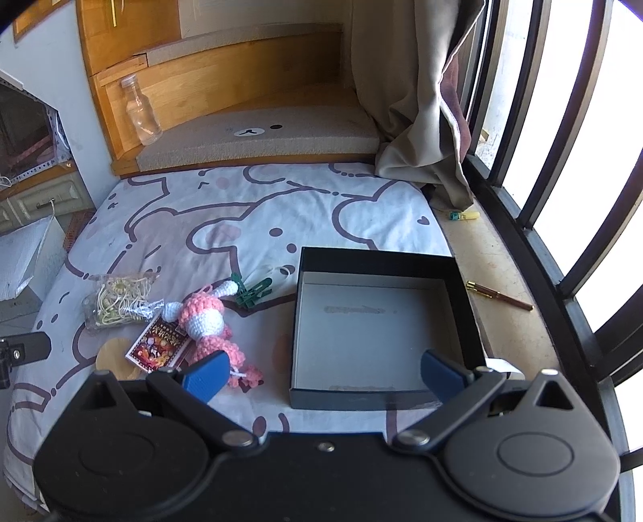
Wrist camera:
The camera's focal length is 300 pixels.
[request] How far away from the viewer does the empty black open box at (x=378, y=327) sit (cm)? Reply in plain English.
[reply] From the lens, the empty black open box at (x=378, y=327) is about 36.4 cm away.
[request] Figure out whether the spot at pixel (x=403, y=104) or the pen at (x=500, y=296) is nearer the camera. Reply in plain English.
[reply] Of the pen at (x=500, y=296) and the spot at pixel (x=403, y=104), the camera is closer to the pen at (x=500, y=296).
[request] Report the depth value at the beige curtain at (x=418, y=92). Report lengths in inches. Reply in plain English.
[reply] The beige curtain at (x=418, y=92) is at a depth of 18.1 in.
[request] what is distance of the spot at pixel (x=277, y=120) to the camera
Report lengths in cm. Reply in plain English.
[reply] From the lens, the spot at pixel (x=277, y=120) is about 62.7 cm away.
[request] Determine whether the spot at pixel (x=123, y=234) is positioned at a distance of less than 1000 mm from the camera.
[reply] Yes.
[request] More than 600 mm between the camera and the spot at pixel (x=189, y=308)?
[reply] No.
